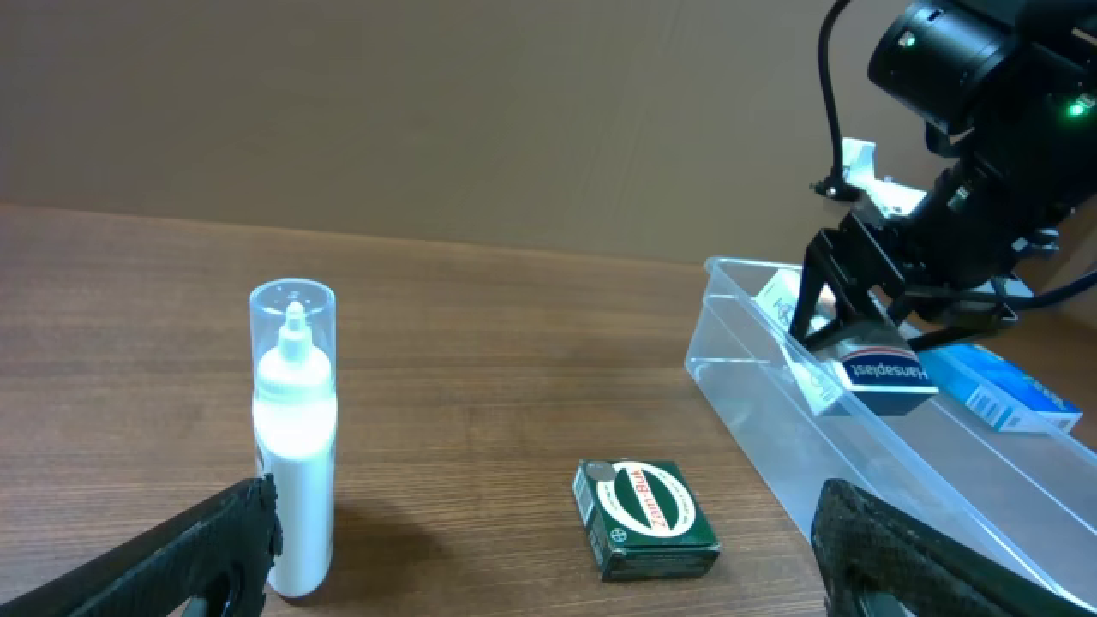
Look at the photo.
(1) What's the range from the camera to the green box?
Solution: 28.7 centimeters.
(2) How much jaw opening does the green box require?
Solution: 6.6 centimeters.
